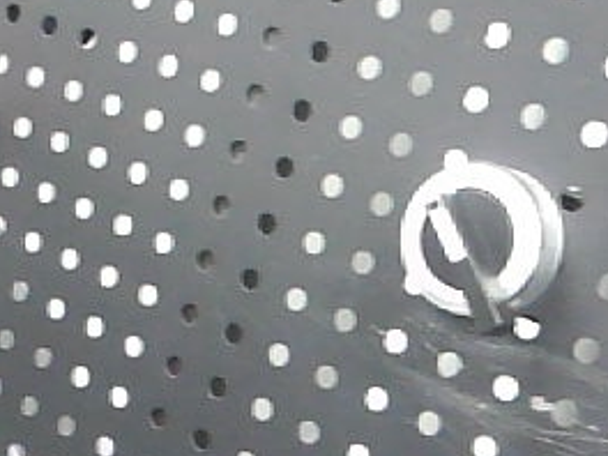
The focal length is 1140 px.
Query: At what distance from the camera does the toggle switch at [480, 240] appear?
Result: 26.9 cm.
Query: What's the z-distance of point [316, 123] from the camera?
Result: Approximately 31.5 cm.
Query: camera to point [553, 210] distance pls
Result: It's 27.6 cm away.
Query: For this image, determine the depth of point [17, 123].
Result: Approximately 37.2 cm.
